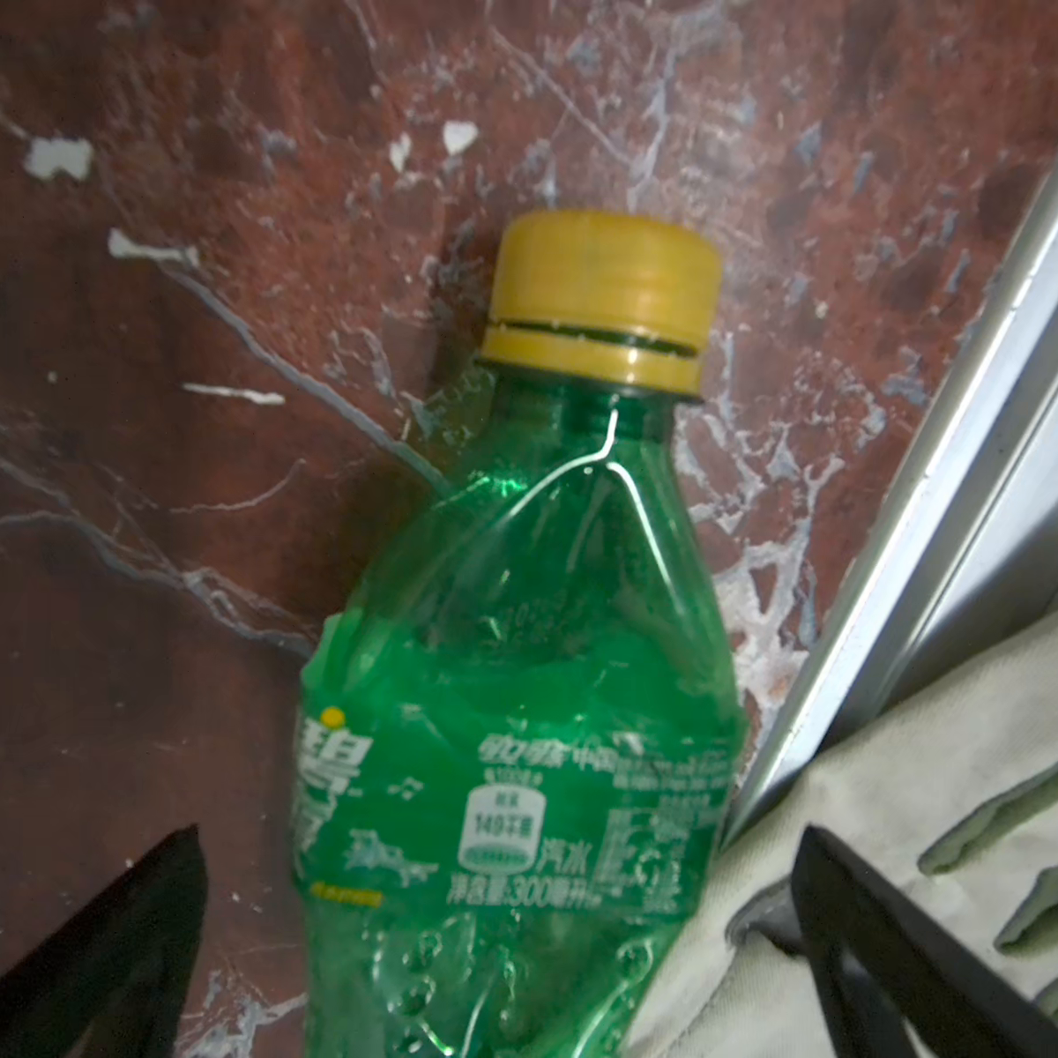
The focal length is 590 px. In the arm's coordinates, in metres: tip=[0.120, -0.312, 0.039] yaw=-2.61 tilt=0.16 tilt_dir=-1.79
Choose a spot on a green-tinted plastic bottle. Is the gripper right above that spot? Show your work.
Green-tinted plastic bottle: at (517, 733)
Spot straight below the gripper: (494, 870)
Offset right in the image ≈ 0.002 m
Offset up in the image ≈ 0.028 m
Image right, in the arm's axes = (cos(yaw), sin(yaw)) = (cos(-2.61), sin(-2.61)) = (-0.862, -0.507)
Image up, in the arm's axes = (-sin(yaw), cos(yaw)) = (0.507, -0.862)
Move = offset right × image right + offset up × image up = 0.002 × (-0.862, -0.507) + 0.028 × (0.507, -0.862) = (0.012, -0.025) m
New position = tip + move = (0.120, -0.312) + (0.012, -0.025) = (0.132, -0.337) m
Distance to move = √(0.012² + (-0.025)²) = 0.028 m
Lined up (within 0.02 m)? 0.028 ≥ 0.02, so no
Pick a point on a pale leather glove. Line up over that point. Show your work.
Pale leather glove: at (1030, 825)
Spot straight below the gripper: (494, 870)
Offset right in the image ≈ 0.124 m
Offset up in the image ≈ -0.024 m, after correcting for the viewing angle (in raw pixels, the point is above the landing spot)
Image right, in the arm's axes = (cos(yaw), sin(yaw)) = (cos(-2.61), sin(-2.61)) = (-0.862, -0.507)
Image up, in the arm's axes = (-sin(yaw), cos(yaw)) = (0.507, -0.862)
Move = offset right × image right + offset up × image up = 0.124 × (-0.862, -0.507) + (-0.024) × (0.507, -0.862) = (-0.119, -0.042) m
New position = tip + move = (0.120, -0.312) + (-0.119, -0.042) = (0.001, -0.354) m
Distance to move = √((-0.119)² + (-0.042)²) = 0.126 m
Lined up to begin with (within 0.02 m)? 0.126 ≥ 0.02, so no
